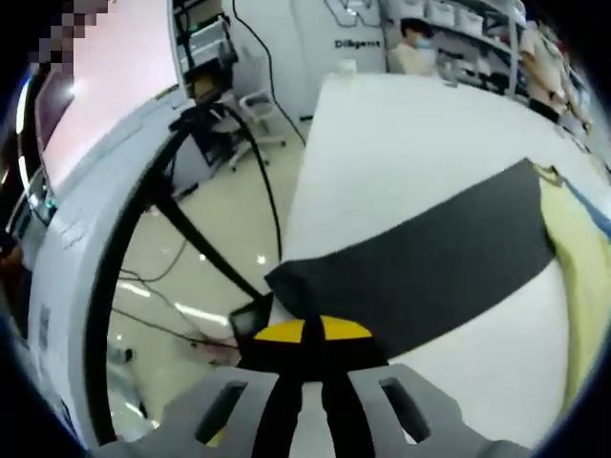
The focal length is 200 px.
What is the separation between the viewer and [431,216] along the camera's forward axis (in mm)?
179

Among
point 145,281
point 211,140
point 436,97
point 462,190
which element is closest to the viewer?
point 462,190

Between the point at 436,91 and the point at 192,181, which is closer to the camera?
the point at 436,91

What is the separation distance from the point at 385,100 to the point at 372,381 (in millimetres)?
550

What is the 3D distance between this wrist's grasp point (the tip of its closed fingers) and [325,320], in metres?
0.019

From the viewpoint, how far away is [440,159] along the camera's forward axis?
0.235 metres

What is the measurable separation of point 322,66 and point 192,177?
1.966 m

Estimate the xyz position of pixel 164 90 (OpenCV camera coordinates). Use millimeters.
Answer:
(-120, -114, 103)

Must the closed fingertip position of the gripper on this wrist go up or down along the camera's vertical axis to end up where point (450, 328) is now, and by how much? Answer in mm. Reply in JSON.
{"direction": "down", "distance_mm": 25}

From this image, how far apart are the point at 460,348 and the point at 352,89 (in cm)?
67.5

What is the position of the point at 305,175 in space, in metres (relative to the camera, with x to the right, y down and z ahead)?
(-0.006, -0.071, 0.259)

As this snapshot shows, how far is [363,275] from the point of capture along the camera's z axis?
0.156m

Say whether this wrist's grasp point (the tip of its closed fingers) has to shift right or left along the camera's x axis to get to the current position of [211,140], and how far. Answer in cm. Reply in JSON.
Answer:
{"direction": "left", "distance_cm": 89.5}

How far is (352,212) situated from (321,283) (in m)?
0.085

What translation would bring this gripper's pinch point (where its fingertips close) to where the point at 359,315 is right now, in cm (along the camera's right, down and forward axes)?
(3.9, 1.3, 1.3)

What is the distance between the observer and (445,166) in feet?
0.739

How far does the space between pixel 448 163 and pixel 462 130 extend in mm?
166

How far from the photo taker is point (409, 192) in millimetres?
208

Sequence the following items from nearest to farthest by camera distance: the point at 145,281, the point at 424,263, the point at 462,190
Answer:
the point at 424,263
the point at 462,190
the point at 145,281

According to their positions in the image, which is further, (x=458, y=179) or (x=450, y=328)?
(x=458, y=179)

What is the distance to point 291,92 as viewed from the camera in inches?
76.63

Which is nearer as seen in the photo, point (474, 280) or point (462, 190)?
point (474, 280)

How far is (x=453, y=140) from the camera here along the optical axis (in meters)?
0.263

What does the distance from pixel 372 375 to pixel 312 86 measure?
2520 millimetres

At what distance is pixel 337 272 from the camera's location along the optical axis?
0.532 ft

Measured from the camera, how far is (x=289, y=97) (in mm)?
1993

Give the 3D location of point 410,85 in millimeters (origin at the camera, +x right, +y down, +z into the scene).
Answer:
(359, -513, 520)
